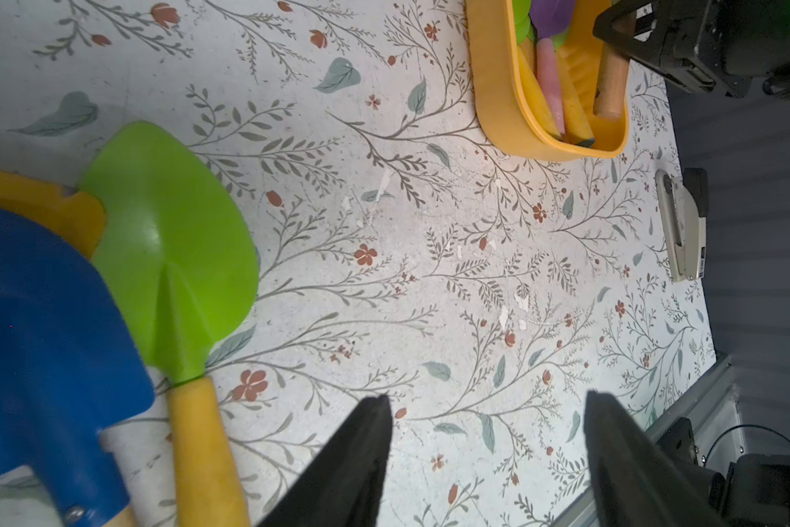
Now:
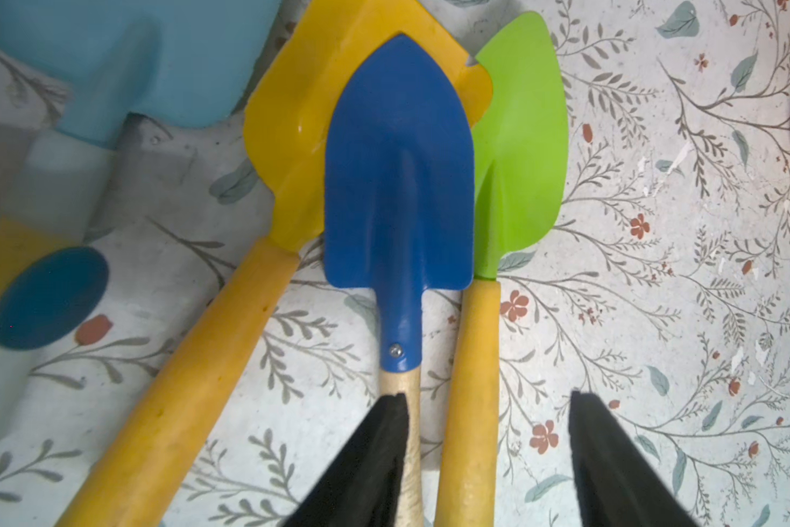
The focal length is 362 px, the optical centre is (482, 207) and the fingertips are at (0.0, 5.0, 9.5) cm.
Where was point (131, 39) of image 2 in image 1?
out of view
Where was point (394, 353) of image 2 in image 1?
[73, 517]
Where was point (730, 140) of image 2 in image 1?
[427, 153]
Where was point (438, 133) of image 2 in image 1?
[40, 280]
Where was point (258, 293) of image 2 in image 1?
out of view
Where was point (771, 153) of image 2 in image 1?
[469, 149]
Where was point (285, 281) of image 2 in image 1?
out of view
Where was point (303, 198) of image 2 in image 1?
out of view
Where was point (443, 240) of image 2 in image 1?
[98, 375]
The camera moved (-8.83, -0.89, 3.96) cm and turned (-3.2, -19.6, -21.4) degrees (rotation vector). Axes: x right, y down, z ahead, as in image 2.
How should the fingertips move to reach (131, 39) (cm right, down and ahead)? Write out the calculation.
In image 1: out of view, so can't triangulate
Estimated depth ≈ 11.3 cm
Right of the camera ≈ -11.0 cm
Down from the camera ≈ -4.9 cm
Offset = (right, down, depth) - fingertips = (-11.0, -4.9, 11.3) - (0.0, 5.0, 9.5) = (-11.0, -9.9, 1.8) cm
Is that point where the fingertips would close? no
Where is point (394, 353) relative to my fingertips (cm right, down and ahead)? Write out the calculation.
In image 1: (73, 517)
Lens distortion: small
Corrected for the turn = (73, 517) rotated by (3.2, 19.6, 21.4) degrees = (237, 308)
Parallax in x = 237 - 394 = -157 px
Pixels from centre = 237 - 482 = -245 px
Depth = (focal length · move right - pixels from centre · move ahead) / parallax = (362 · (-8.83) - (-245) · 3.96) / (-157) = (-3196.46 - (-970.2)) / (-157) = -2226.26 / (-157) = 14.2 cm
Right of the camera ≈ -3.4 cm
Down from the camera ≈ 5.3 cm
Offset = (right, down, depth) - fingertips = (-3.4, 5.3, 14.2) - (0.0, 5.0, 9.5) = (-3.4, 0.3, 4.7) cm
Is that point where the fingertips would close? no
